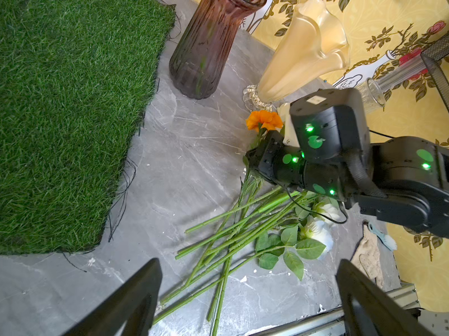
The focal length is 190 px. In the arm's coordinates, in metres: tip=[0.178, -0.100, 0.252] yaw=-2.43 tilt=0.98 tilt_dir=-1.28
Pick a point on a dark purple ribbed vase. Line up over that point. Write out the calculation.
Dark purple ribbed vase: pixel (203, 49)
Where the gripper would land: (162, 253)
Offset right in the picture: about 0.000 m
Offset up in the picture: about 0.298 m
Picture right, in the arm's axes = (cos(yaw), sin(yaw)) = (cos(-2.43), sin(-2.43)) = (-0.757, -0.653)
Picture up, in the arm's axes = (-sin(yaw), cos(yaw)) = (0.653, -0.757)
Move = offset right * picture right + offset up * picture up = 0.000 * (-0.757, -0.653) + 0.298 * (0.653, -0.757) = (0.195, -0.226) m
Goal = tip + move = (0.178, -0.100) + (0.195, -0.226) = (0.373, -0.326) m
Distance to move = sqrt(0.195^2 + (-0.226)^2) = 0.298 m
Lined up to begin with (within 0.02 m)? 0.298 >= 0.02, so no
